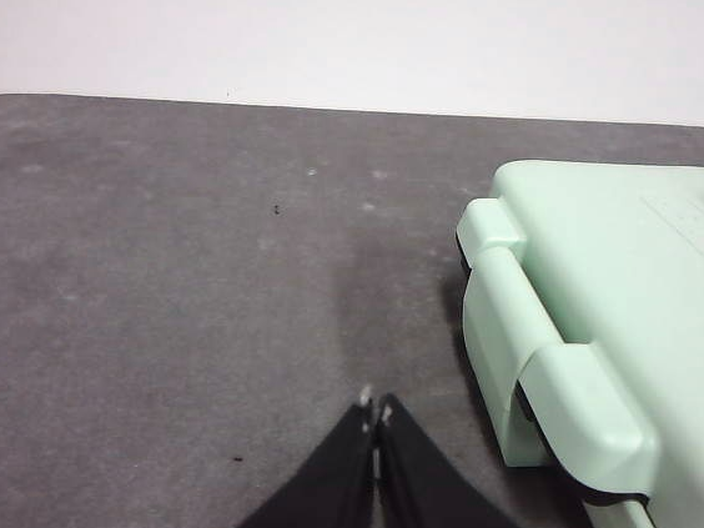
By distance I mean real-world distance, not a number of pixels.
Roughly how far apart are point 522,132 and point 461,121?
0.07 meters

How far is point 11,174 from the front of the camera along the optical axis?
0.48 m

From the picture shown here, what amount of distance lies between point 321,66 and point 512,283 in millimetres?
494

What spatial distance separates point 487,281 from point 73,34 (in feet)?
1.91

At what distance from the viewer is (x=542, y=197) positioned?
296 mm

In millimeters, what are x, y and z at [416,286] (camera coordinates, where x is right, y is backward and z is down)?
(43, -374, 15)

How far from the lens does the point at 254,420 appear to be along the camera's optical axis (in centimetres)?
27.0

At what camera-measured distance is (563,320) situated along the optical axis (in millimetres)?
228

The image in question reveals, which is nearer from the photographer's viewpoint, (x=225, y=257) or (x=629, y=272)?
(x=629, y=272)

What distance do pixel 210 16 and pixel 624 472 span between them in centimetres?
61.7

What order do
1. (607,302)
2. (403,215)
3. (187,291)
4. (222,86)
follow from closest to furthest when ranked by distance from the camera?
(607,302), (187,291), (403,215), (222,86)

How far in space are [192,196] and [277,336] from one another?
193mm

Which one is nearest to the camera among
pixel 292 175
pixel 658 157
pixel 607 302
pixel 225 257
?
pixel 607 302

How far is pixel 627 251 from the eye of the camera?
0.25m

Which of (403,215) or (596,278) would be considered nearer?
(596,278)

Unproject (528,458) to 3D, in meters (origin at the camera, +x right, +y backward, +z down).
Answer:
(0.077, -0.244, 0.085)

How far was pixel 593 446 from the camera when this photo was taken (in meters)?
0.17

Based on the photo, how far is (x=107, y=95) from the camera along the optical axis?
26.52 inches

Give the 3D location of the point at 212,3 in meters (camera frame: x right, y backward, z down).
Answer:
(-0.149, -0.626, -0.280)

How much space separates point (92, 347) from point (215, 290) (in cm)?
7.8

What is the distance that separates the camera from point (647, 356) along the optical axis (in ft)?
0.62

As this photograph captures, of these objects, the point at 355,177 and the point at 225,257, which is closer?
the point at 225,257

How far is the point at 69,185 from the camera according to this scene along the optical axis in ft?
1.54
